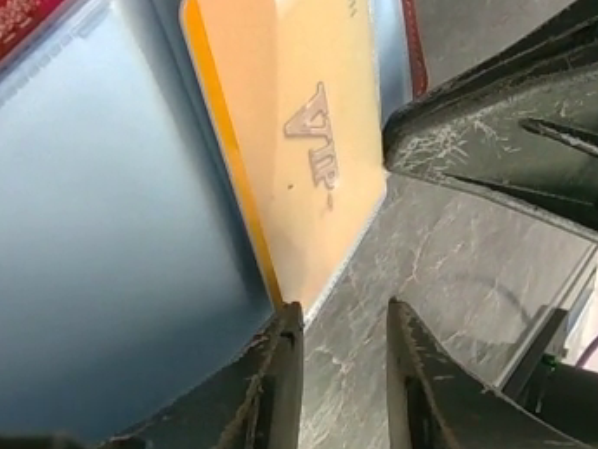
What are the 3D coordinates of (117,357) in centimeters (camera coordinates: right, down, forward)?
(-3.0, 2.2, 11.5)

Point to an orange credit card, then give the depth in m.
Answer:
(288,111), 0.129 m

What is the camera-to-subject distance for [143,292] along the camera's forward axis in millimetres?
116

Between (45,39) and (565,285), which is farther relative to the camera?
(565,285)

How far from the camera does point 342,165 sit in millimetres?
157

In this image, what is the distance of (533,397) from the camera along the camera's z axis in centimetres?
43.8

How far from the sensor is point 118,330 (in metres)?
0.114

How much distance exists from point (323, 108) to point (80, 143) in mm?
57

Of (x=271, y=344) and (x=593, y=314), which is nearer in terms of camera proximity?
(x=271, y=344)

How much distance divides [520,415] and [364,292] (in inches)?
4.88

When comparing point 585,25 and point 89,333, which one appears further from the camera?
point 585,25

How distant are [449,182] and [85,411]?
0.367 ft

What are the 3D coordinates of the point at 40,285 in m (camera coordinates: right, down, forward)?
(-0.036, 0.009, 0.098)

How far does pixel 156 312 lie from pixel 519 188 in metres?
0.113

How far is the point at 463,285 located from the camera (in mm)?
298

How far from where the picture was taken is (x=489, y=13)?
0.258 meters

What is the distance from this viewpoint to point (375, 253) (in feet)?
0.689

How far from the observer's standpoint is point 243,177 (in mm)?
122
